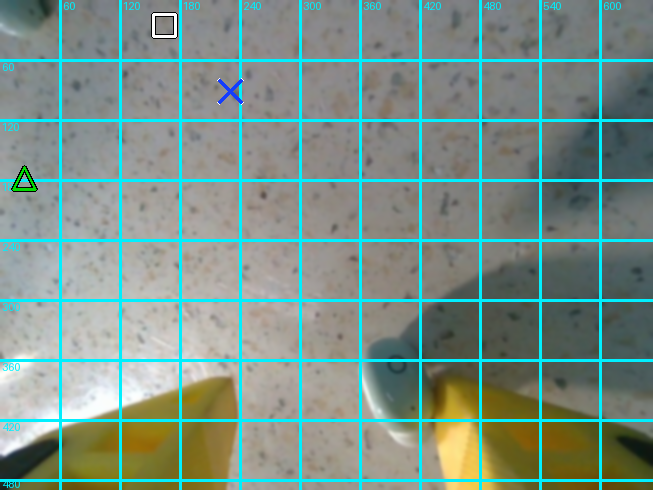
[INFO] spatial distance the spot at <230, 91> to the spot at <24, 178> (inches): 3.9
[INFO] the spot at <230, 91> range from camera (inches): 4.1
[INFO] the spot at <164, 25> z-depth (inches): 4.3
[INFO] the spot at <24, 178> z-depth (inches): 5.9
